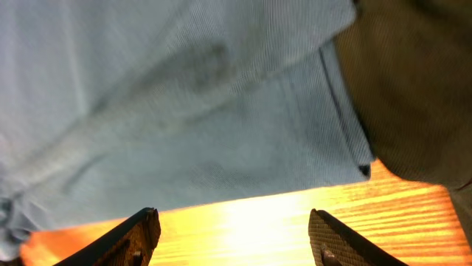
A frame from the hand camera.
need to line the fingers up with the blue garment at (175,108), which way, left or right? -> Left
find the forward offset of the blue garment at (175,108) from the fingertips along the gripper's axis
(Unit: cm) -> 9.5cm
